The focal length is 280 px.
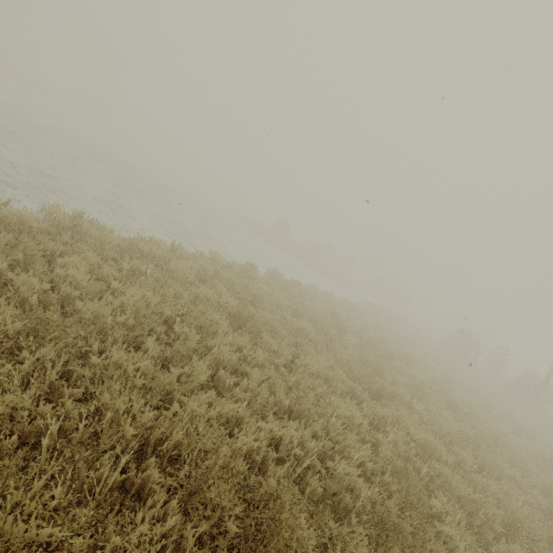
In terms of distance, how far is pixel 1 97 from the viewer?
18344 mm

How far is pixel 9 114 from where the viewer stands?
14.6 m

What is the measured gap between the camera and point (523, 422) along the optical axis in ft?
47.5

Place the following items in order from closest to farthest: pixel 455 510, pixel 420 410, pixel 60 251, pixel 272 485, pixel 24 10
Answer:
pixel 272 485 < pixel 455 510 < pixel 60 251 < pixel 420 410 < pixel 24 10

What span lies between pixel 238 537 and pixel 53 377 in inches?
91.5

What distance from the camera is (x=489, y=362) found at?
80.4 ft

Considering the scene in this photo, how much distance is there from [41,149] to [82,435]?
14238 mm

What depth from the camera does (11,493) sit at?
1919 millimetres

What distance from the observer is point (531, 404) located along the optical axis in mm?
18797

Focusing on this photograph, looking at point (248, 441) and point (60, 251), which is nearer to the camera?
point (248, 441)

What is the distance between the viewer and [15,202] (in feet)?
21.4

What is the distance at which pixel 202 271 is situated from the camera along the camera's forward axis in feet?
27.4

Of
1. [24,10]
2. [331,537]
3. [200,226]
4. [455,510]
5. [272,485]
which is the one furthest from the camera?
[24,10]

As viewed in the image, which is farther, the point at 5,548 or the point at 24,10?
the point at 24,10

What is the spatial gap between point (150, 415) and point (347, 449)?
2910mm

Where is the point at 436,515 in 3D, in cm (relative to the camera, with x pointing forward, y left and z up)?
(435, -252, -376)

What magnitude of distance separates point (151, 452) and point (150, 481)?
0.39 metres

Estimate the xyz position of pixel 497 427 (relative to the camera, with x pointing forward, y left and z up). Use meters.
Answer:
(10.36, -8.27, -5.65)

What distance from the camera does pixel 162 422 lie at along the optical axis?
297 centimetres

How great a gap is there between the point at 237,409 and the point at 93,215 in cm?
795

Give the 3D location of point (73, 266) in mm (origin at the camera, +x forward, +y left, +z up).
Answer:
(4723, 3476, 170)

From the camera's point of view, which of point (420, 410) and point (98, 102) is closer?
point (420, 410)
